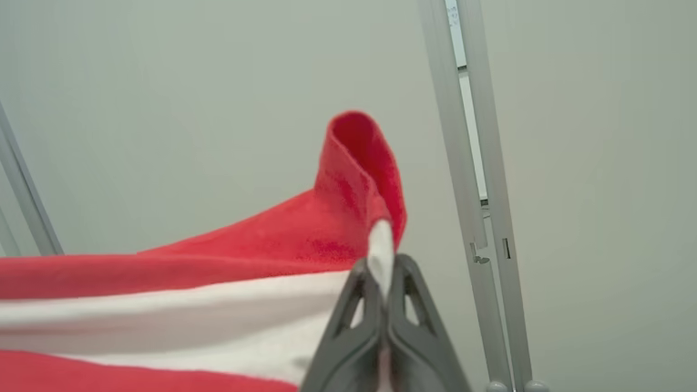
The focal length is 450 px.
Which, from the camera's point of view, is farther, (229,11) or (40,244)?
(40,244)

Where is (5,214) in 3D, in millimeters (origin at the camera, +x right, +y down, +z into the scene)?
(-786, 44, 1049)

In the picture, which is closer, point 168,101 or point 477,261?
point 477,261

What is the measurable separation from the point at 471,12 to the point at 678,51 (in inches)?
10.58

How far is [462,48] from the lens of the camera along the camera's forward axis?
66.0cm

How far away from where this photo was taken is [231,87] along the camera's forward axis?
813mm

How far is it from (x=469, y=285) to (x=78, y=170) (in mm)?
849

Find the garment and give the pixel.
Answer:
(60, 379)

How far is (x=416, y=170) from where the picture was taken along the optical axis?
72.3 cm

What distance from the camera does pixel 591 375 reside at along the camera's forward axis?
689 mm

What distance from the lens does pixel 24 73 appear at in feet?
3.221

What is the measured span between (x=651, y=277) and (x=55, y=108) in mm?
1153

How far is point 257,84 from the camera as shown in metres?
0.794

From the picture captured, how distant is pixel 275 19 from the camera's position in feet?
2.479

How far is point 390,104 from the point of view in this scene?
0.716m

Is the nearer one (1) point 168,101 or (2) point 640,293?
(2) point 640,293

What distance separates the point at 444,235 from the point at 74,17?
815mm

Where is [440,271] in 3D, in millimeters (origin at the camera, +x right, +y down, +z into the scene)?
(157, 128, 748)
